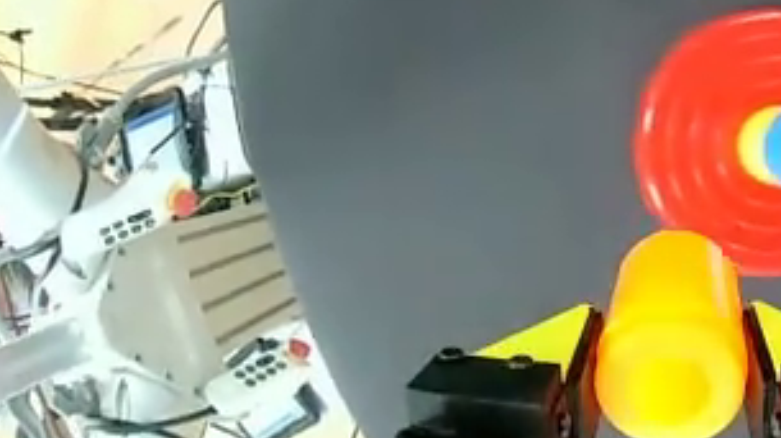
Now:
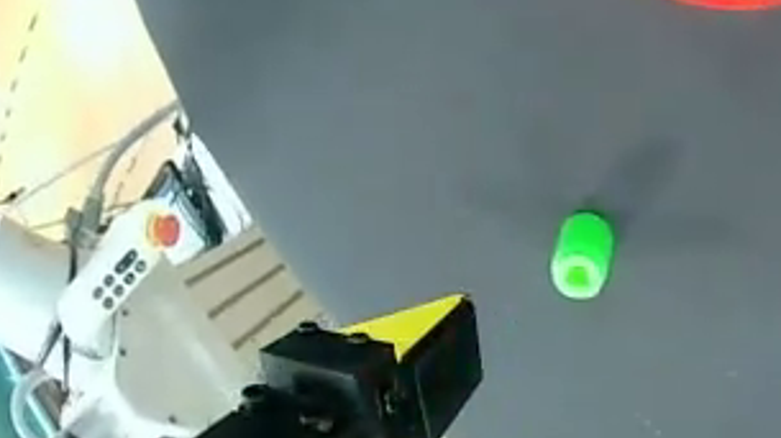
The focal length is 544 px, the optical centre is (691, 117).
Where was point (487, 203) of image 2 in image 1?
[488, 327]
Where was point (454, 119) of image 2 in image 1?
[483, 260]
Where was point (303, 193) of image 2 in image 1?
[335, 252]
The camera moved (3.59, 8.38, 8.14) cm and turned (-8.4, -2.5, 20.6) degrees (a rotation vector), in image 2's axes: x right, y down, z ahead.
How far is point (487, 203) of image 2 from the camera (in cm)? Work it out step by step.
Match in image 1: (488, 327)
Lens distortion: too large to triangulate
Depth by eye ≈ 27.4 cm
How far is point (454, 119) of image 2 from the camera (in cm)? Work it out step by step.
Match in image 1: (483, 260)
Lens distortion: too large to triangulate
Depth by eye ≈ 26.8 cm
